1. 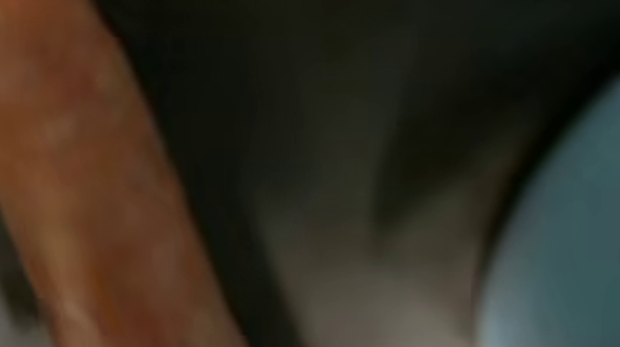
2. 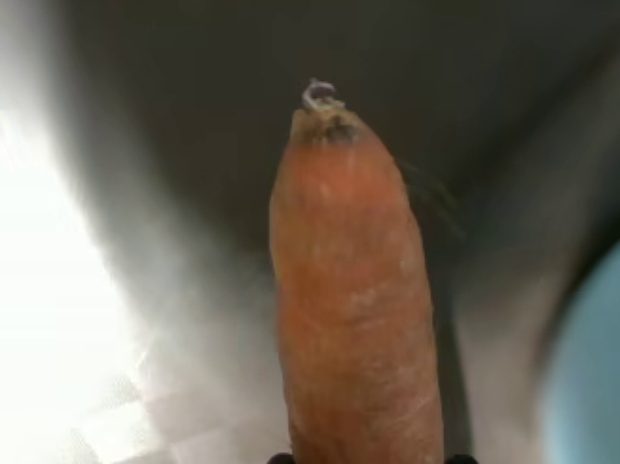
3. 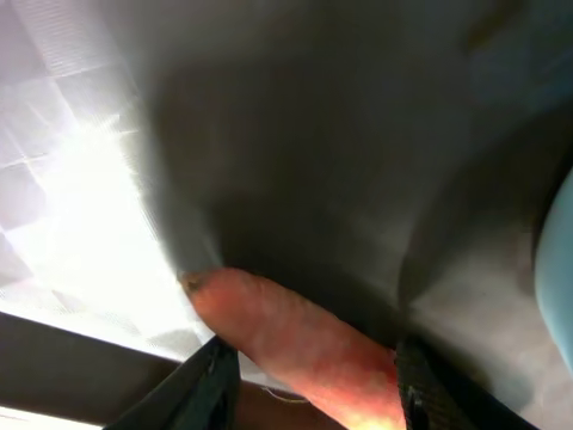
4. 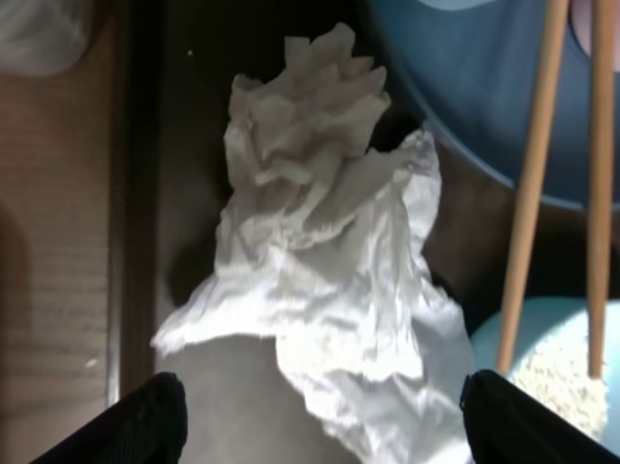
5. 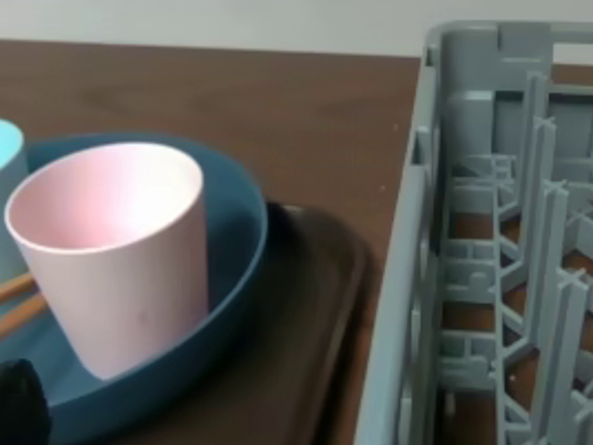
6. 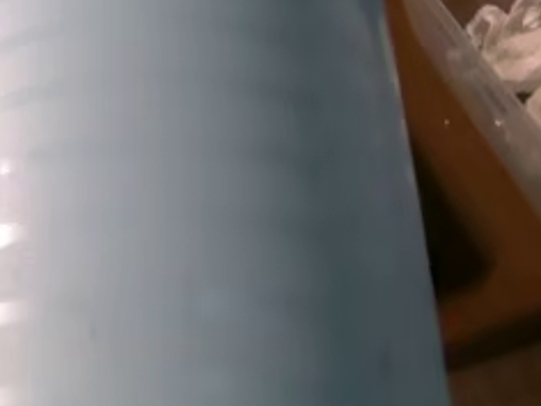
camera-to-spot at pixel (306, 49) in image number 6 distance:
8 centimeters
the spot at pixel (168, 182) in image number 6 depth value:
7 centimeters
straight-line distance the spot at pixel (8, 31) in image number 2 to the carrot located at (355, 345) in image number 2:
6 centimeters
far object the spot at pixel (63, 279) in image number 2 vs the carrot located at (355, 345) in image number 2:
the spot at pixel (63, 279) in image number 2
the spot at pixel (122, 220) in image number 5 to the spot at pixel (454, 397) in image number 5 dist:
16 centimeters
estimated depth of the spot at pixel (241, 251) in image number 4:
14 centimeters
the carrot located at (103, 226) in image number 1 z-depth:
8 centimeters
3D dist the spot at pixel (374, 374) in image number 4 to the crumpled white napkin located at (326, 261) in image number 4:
5 centimeters
